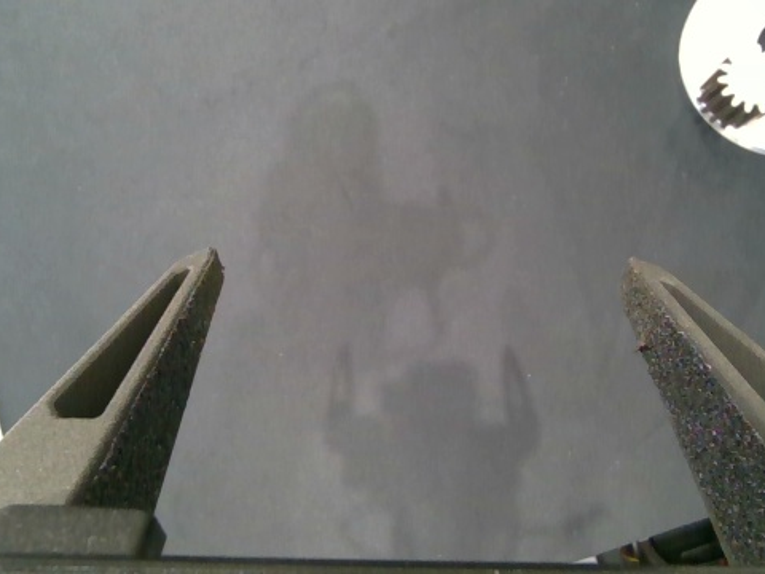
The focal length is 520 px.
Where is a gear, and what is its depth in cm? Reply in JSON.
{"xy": [748, 85], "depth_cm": 30.8}
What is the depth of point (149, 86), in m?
0.376
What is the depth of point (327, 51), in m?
0.368
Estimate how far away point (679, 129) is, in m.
0.344
